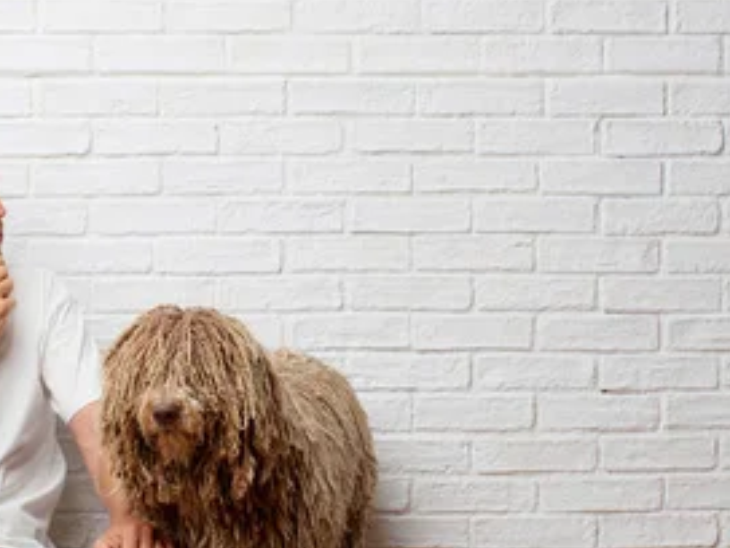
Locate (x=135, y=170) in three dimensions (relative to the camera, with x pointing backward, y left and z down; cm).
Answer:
(-367, 45, -20)

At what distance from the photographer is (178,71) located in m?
3.69

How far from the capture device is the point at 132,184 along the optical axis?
3.67m

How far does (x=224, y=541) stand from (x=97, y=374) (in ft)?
1.69

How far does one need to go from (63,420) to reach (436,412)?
0.76 meters

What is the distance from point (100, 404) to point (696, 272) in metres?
1.34

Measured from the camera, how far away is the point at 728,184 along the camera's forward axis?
3792 millimetres

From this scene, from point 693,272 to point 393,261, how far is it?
60cm

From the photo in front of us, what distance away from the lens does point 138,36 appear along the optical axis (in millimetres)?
3684

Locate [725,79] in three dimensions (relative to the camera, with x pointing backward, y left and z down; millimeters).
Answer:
(-3797, -722, -390)

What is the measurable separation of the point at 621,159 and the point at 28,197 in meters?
1.18

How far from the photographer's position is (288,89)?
3708 mm

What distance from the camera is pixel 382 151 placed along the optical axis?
3720 mm

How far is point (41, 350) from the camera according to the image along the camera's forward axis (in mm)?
3367

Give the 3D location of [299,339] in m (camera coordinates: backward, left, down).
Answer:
(-3.70, 0.13, 0.13)

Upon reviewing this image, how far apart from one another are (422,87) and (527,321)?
51 cm

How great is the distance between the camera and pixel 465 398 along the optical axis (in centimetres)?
374

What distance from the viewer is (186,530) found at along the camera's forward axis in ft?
9.85
